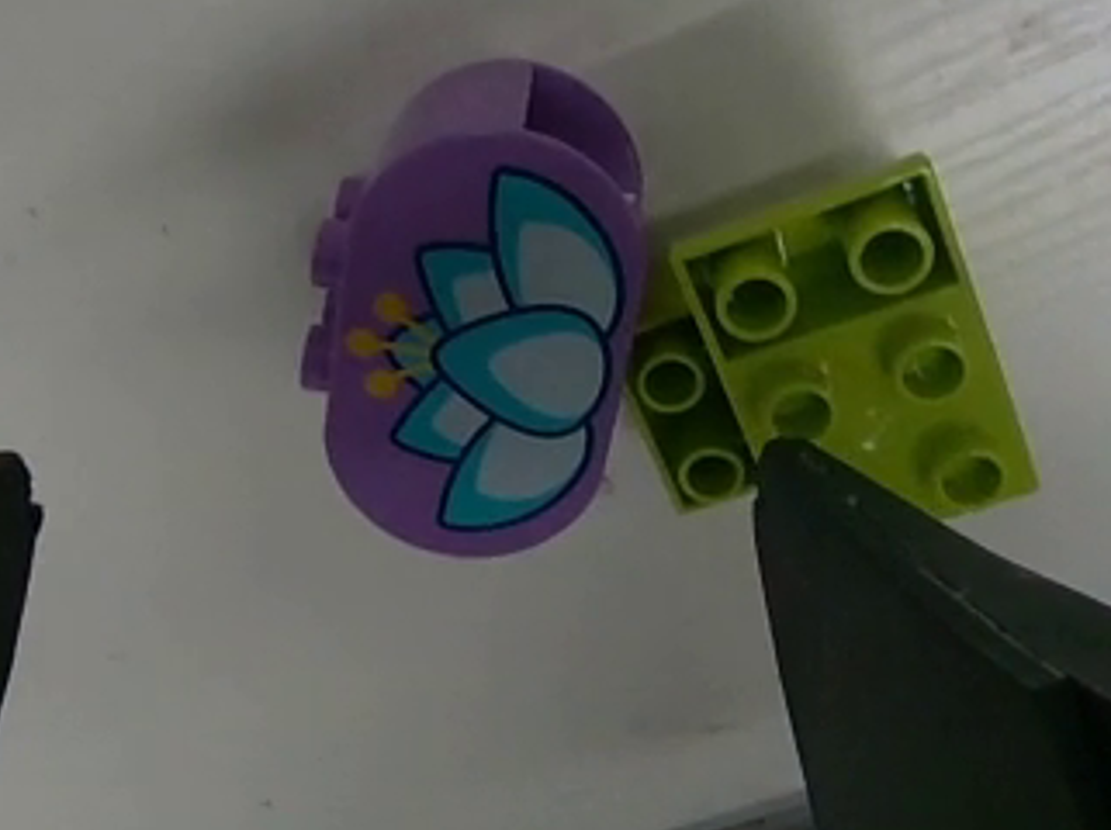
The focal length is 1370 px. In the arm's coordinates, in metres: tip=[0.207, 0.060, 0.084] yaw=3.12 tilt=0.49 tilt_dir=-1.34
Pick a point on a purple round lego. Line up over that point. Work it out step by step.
Purple round lego: at (475, 268)
Going straight down, the gripper lands at: (431, 352)
Error right in the picture ≈ 0.006 m
Error up in the picture ≈ 0.012 m
Picture right, in the arm's axes = (cos(yaw), sin(yaw)) = (cos(3.12), sin(3.12)) = (-1.000, 0.022)
Picture up, in the arm's axes = (-sin(yaw), cos(yaw)) = (-0.022, -1.000)
Move = error right * picture right + error up * picture up = 0.006 * (-1.000, 0.022) + 0.012 * (-0.022, -1.000) = (-0.006, -0.012) m
Goal = tip + move = (0.207, 0.060) + (-0.006, -0.012) = (0.201, 0.048) m
Length of the move = sqrt((-0.006)^2 + (-0.012)^2) = 0.013 m
Already lined up (within 0.02 m)? 0.013 < 0.02, so yes
